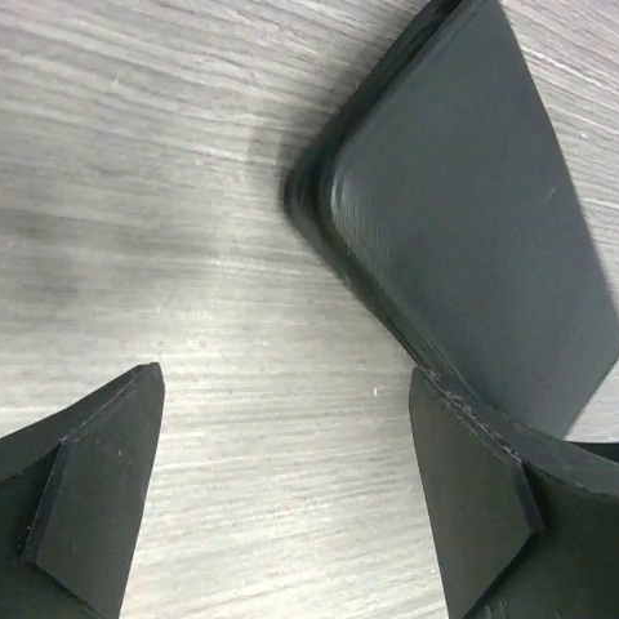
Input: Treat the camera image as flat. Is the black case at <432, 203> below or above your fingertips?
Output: above
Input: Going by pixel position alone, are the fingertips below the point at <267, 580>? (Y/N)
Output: N
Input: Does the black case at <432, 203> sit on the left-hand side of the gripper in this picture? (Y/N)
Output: N
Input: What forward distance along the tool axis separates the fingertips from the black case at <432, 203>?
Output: 8.1 centimetres
